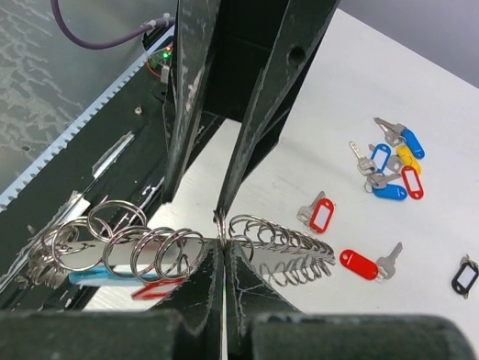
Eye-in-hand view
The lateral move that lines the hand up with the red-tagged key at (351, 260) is 5.7 inches to the right.
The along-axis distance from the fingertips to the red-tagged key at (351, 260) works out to 5.2 inches.
